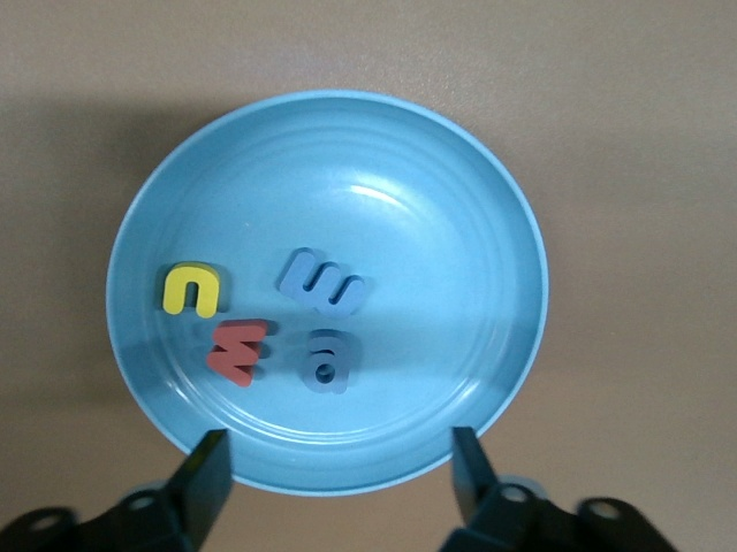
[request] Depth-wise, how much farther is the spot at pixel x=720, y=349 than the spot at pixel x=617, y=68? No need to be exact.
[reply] about 59 millimeters
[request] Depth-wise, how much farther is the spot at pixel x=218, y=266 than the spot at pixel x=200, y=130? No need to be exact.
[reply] about 39 millimeters
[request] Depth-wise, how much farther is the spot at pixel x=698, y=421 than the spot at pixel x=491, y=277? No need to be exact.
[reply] about 59 millimeters
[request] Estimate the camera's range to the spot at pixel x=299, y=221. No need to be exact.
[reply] about 205 millimeters
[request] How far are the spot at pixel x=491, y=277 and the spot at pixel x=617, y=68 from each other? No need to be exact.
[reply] about 113 millimeters
